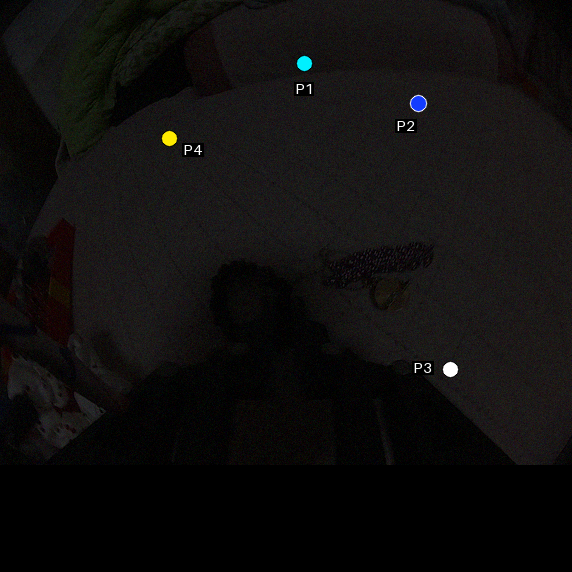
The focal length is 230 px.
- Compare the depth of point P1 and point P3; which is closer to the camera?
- point P3
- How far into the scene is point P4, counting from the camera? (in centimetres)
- roughly 30.5 centimetres
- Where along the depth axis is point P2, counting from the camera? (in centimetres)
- roughly 22.6 centimetres
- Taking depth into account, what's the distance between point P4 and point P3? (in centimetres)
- roughly 41.1 centimetres
